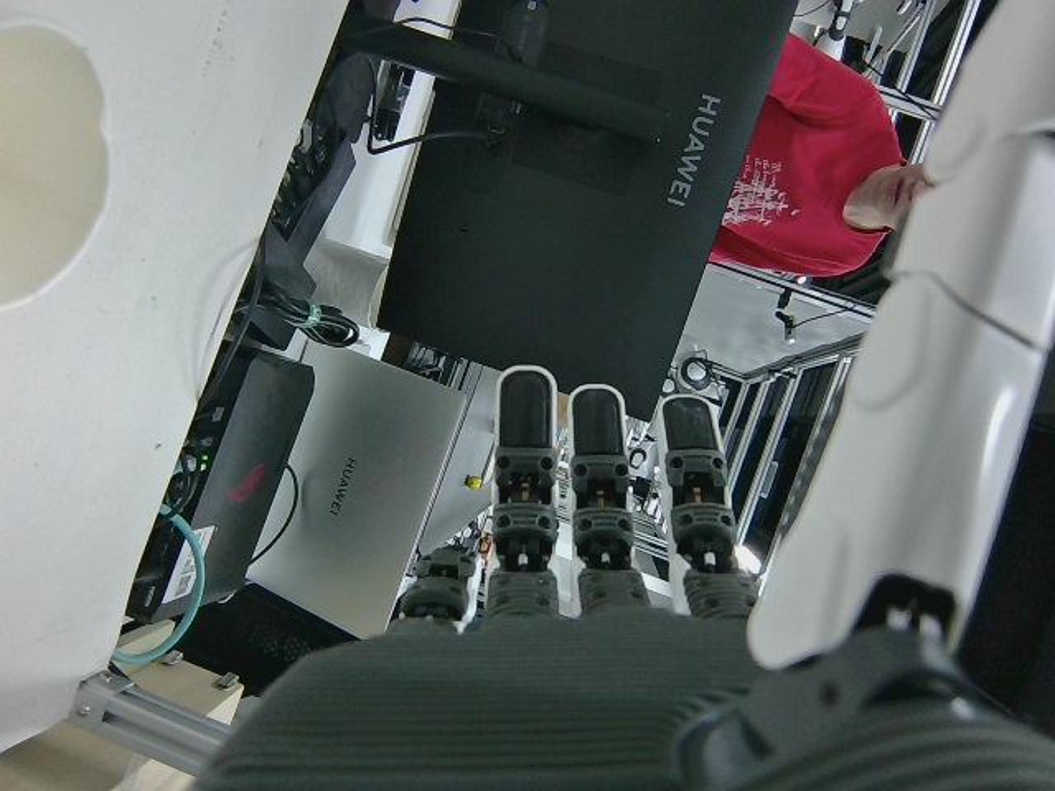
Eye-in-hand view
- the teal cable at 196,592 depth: 72 centimeters.
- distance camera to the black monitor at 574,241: 79 centimeters.
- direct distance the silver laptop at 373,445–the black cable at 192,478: 27 centimeters.
